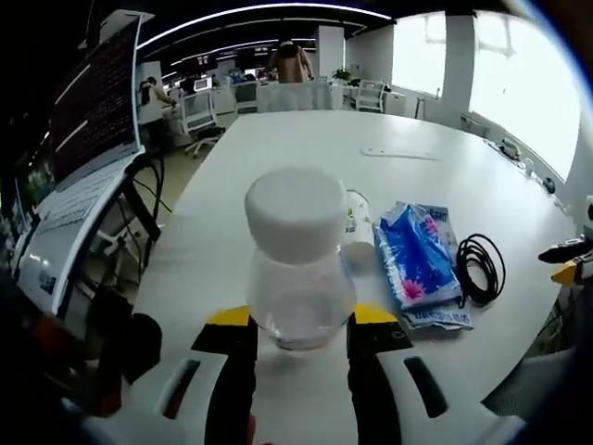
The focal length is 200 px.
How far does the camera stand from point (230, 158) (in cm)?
49.2

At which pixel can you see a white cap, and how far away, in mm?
(296, 209), 55 mm

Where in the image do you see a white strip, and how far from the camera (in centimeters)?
(398, 155), 49.5 centimeters

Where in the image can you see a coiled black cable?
[482, 269]

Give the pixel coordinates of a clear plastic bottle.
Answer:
[301,292]

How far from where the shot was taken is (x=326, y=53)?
395.8cm

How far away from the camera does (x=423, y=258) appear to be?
19.6 cm

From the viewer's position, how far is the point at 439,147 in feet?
1.93

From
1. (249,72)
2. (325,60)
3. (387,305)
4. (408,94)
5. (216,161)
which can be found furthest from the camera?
(325,60)

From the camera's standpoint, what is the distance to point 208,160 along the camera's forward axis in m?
0.49

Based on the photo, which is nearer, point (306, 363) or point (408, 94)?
point (306, 363)

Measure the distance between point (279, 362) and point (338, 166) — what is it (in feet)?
1.30

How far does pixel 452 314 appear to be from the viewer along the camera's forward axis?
160 mm

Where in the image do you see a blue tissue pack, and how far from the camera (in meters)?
(417, 255), 0.205 meters

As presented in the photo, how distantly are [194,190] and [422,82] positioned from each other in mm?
4089

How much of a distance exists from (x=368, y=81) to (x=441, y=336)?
142.08 inches

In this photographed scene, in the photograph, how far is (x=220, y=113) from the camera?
3997mm

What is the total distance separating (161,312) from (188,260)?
0.09 meters

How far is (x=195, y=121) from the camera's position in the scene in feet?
7.13

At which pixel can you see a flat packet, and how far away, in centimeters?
(435, 320), 15.0 centimeters

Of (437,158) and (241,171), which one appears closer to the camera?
(241,171)

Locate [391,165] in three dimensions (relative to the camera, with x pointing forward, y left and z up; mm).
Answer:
(444, -224, 139)

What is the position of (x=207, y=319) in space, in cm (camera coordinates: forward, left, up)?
(18.5, 10.9, -11.3)
